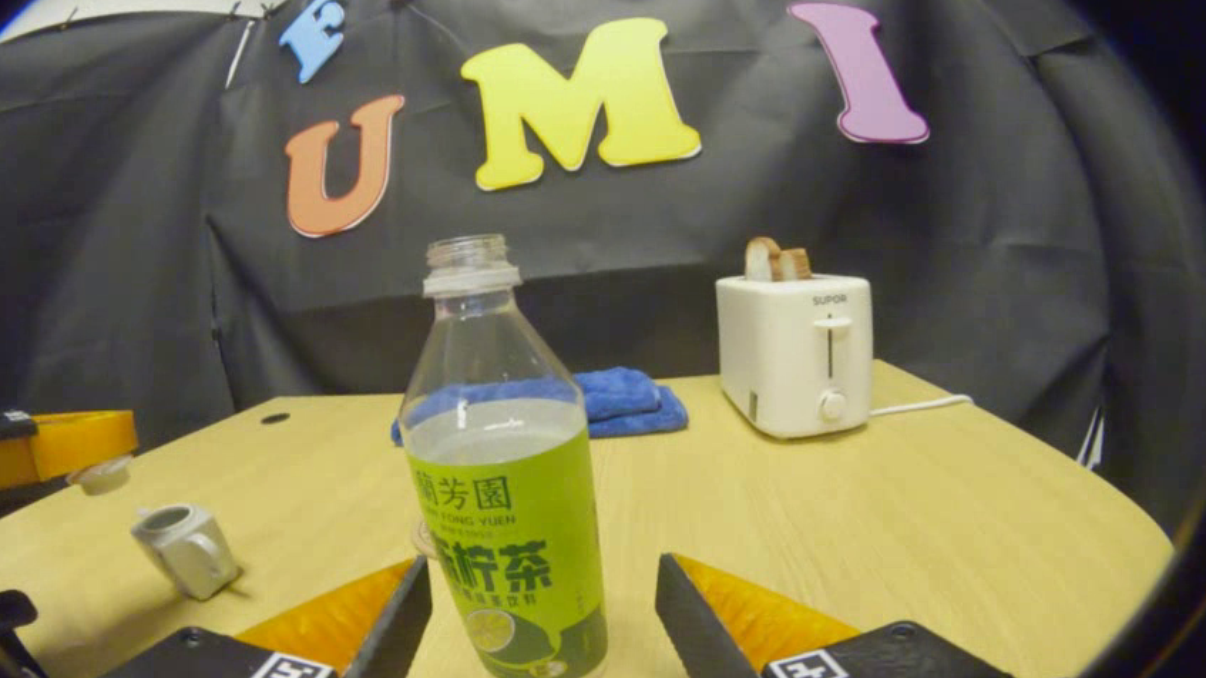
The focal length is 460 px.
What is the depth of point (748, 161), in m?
0.528
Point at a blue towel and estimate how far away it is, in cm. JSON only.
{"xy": [632, 406], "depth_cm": 48.6}
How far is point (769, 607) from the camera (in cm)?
9.6
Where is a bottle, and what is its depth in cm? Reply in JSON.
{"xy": [493, 406], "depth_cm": 12.7}
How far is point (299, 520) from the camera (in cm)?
33.4
